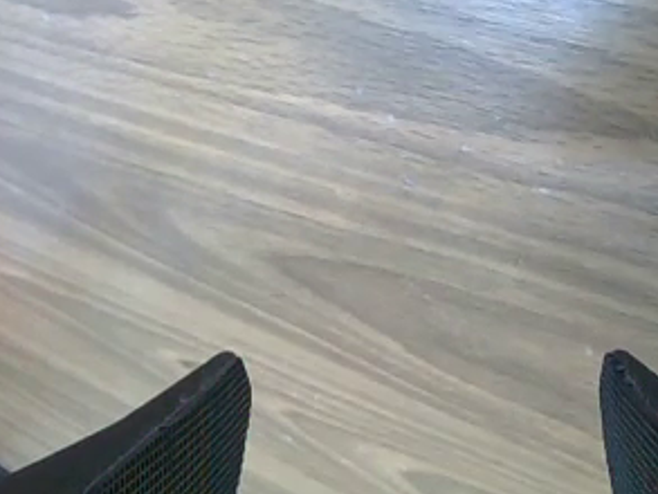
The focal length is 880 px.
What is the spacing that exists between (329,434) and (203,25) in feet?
0.432

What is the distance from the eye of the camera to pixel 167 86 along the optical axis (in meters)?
0.230

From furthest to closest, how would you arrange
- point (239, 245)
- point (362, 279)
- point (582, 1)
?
point (239, 245) > point (362, 279) > point (582, 1)

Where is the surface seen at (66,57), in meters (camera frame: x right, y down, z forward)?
(-0.070, -0.051, 0.251)

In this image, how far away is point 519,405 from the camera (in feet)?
0.696

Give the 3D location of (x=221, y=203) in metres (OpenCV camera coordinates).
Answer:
(-0.028, -0.012, 0.243)

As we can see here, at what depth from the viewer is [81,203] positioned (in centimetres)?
29.1

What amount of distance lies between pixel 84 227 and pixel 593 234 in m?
0.184

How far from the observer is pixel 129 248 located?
28.8 centimetres

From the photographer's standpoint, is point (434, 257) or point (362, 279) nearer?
point (434, 257)

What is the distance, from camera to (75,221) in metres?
0.301

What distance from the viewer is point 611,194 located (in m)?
0.162

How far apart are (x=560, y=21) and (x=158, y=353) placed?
0.686 ft

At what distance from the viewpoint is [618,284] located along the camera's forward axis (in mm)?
172

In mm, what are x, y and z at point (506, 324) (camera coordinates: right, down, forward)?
(41, 18, 199)

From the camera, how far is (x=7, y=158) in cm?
30.6

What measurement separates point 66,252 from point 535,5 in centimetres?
21.4

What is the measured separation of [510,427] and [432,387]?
23mm

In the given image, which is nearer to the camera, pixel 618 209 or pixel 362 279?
pixel 618 209

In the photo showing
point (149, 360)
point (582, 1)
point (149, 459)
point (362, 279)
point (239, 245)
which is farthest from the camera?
point (149, 360)

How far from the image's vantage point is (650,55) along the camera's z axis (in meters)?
0.141

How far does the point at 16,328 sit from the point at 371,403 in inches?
7.66

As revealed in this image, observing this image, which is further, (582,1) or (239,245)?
(239,245)
